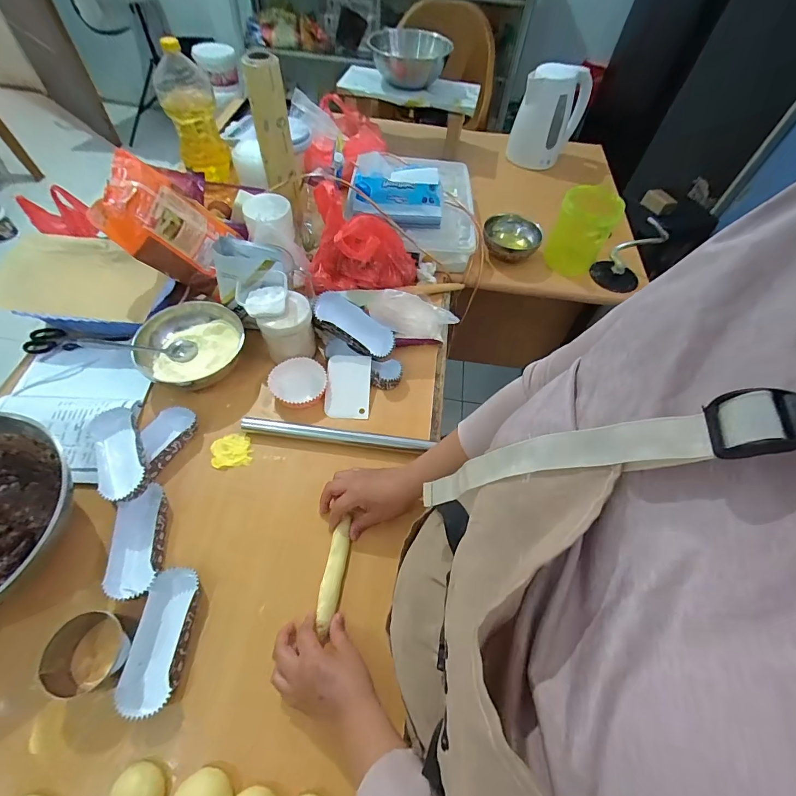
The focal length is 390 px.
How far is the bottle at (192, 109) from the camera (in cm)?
82.5
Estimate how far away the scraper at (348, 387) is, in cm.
68.0
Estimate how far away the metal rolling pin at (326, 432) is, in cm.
62.3
